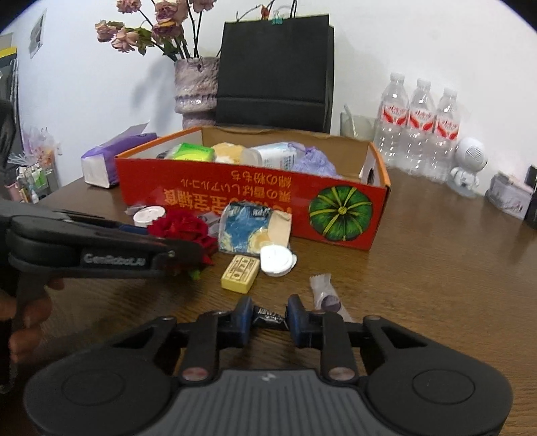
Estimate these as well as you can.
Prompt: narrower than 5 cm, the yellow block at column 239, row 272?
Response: yep

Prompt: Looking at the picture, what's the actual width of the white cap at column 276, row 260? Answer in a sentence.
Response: Measured across, the white cap at column 276, row 260 comes to 3.1 cm.

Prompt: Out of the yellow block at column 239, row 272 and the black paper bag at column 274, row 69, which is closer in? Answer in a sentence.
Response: Of the yellow block at column 239, row 272 and the black paper bag at column 274, row 69, nearest the camera position is the yellow block.

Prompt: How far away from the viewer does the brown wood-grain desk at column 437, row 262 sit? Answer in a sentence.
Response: The brown wood-grain desk at column 437, row 262 lies at roughly 22.3 cm from the camera.

